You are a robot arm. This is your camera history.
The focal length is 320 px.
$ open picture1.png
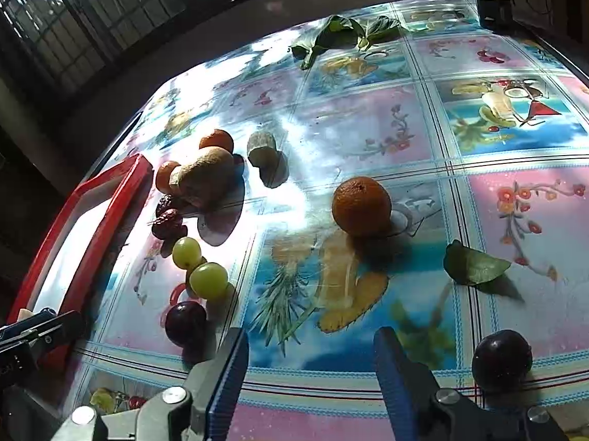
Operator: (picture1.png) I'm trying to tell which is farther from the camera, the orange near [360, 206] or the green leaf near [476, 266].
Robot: The orange lies farther out.
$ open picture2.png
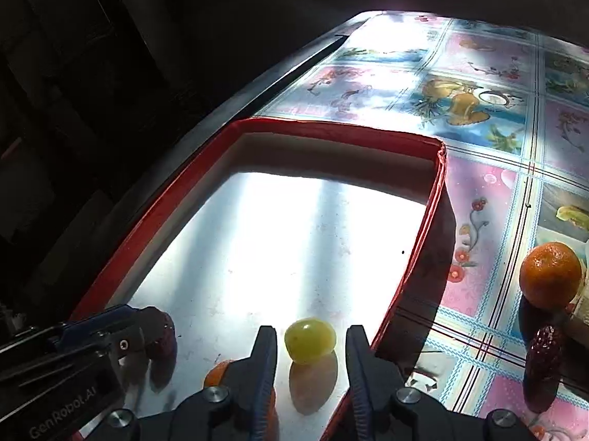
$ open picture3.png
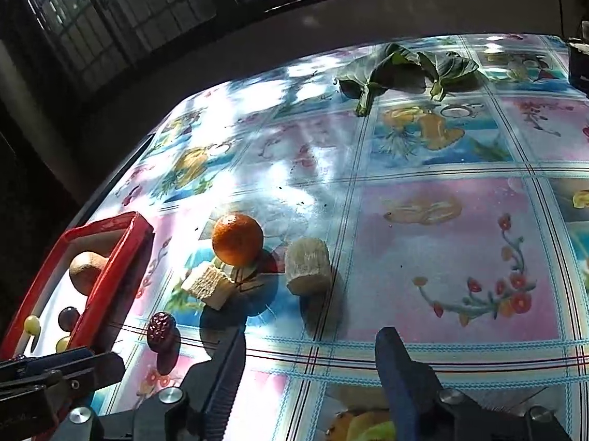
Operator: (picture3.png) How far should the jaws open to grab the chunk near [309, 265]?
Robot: I'd put it at 2.6 cm.
